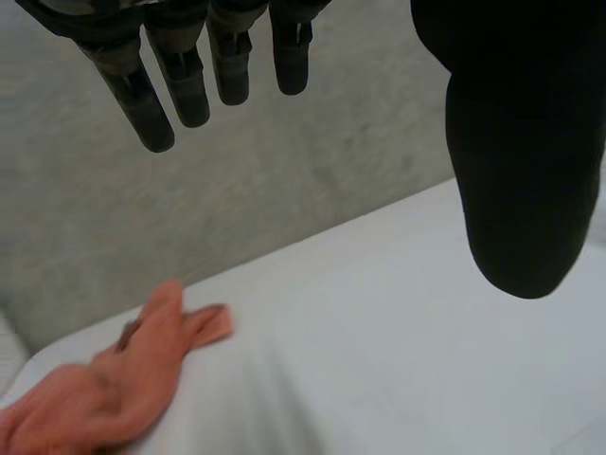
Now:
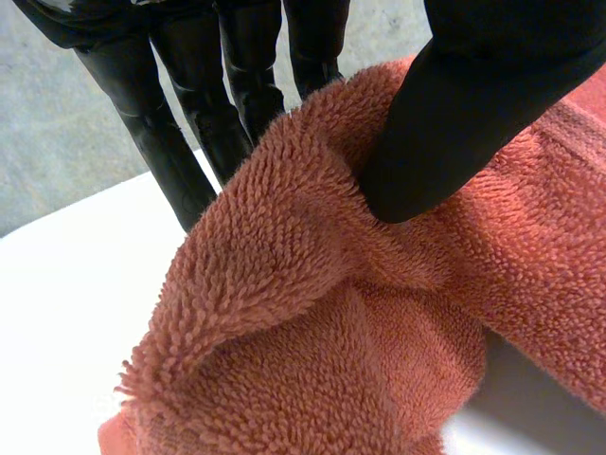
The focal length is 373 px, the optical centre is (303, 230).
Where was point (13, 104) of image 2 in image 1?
[69, 237]
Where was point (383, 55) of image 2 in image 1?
[396, 188]
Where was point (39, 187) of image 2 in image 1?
[78, 305]
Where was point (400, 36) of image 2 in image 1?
[411, 172]
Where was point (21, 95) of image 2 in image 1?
[76, 229]
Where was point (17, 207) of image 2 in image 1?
[57, 322]
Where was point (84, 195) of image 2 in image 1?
[116, 312]
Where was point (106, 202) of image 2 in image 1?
hidden
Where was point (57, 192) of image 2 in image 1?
[93, 310]
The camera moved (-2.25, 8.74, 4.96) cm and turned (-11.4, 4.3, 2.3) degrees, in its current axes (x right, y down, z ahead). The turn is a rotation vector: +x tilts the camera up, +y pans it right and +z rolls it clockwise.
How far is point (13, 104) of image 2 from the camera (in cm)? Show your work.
Same point in image 1: (69, 237)
Lens distortion: small
Corrected for the turn = (69, 237) rotated by (11.4, -4.3, -2.3) degrees = (23, 171)
Disparity in y = 171 - 104 = 67 px
Pixels from centre = 171 - 230 = -59 px
Depth = (focal length · move down - pixels from centre · move ahead) / disparity = (373 · 8.74 - (-59) · 4.96) / 67 = (3260.02 - (-292.64)) / 67 = 3552.66 / 67 = 53.0 cm
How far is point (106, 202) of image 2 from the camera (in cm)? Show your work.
Same point in image 1: hidden, so can't triangulate
Depth ≈ 54.6 cm
